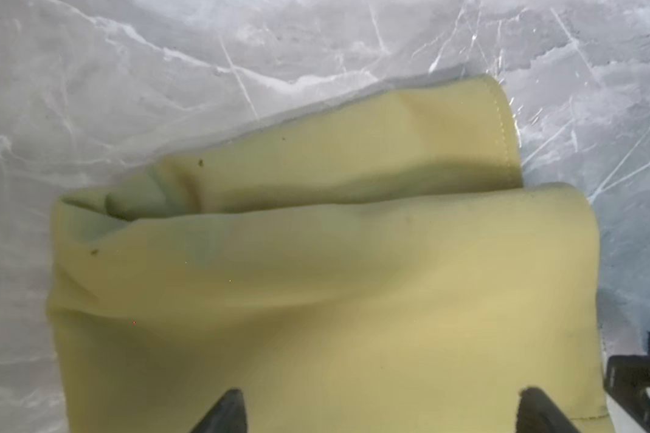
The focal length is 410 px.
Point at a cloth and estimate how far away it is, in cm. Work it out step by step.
Location: (336, 264)
Edge pixels: (59, 358), (594, 304)
Size in the image = √((594 - 59)² + (358 - 304)²) = 538 px
Real size ≈ 20.4 cm
Distance from the camera = focal length × real size / size in the image = 410 × 20.4 / 538 = 15.5 cm
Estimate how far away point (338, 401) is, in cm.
15.3
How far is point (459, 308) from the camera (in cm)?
16.3
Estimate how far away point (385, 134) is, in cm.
17.9
